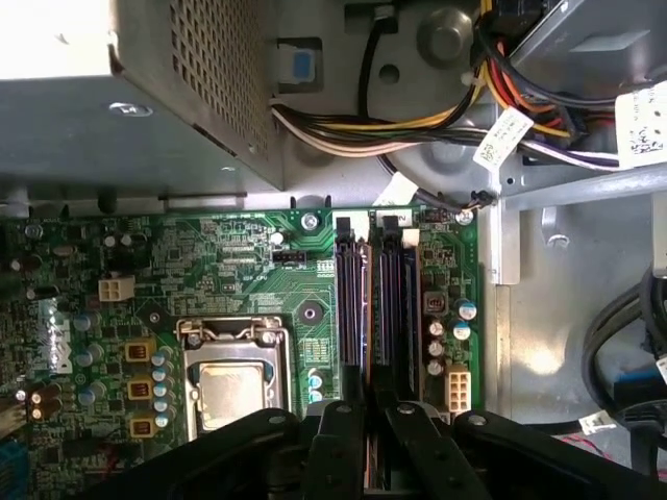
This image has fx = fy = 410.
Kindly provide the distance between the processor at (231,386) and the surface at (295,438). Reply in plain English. The distance from the processor at (231,386) to the surface at (295,438) is 9.8 centimetres.
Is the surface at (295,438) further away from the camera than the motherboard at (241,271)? No.
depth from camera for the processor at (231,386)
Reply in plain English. The processor at (231,386) is at a depth of 19.3 centimetres.
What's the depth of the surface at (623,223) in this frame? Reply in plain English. The depth of the surface at (623,223) is 20.9 centimetres.
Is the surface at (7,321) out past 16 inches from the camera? No.
